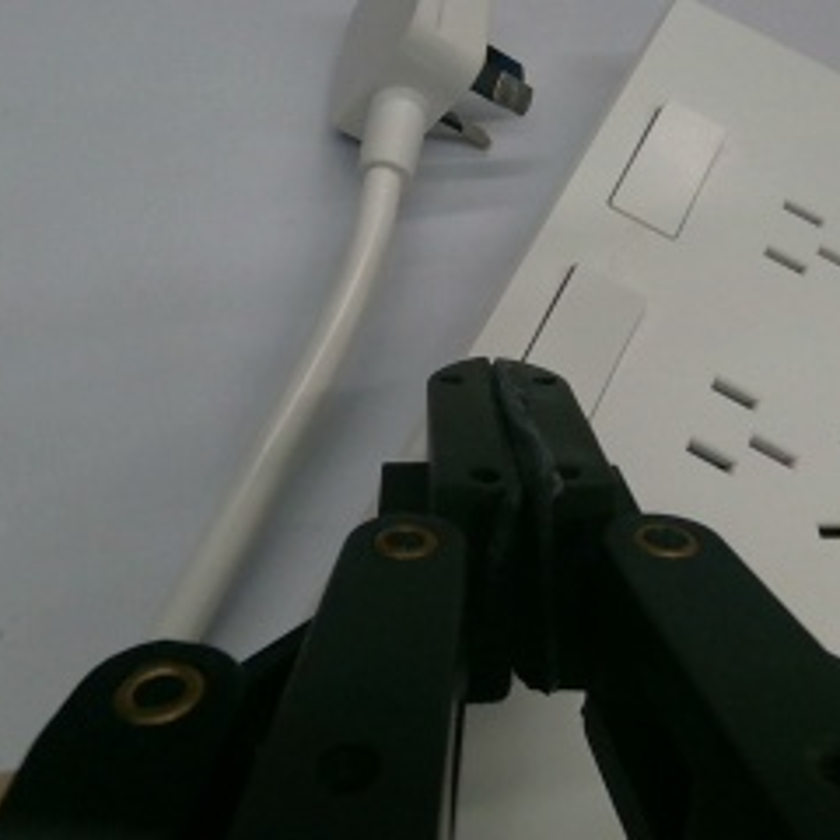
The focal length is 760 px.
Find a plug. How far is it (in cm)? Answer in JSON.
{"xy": [418, 57], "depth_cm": 13.7}
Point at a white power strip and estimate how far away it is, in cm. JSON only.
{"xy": [761, 288], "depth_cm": 13.4}
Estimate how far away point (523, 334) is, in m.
0.123
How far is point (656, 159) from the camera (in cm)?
14.1
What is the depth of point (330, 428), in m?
0.139
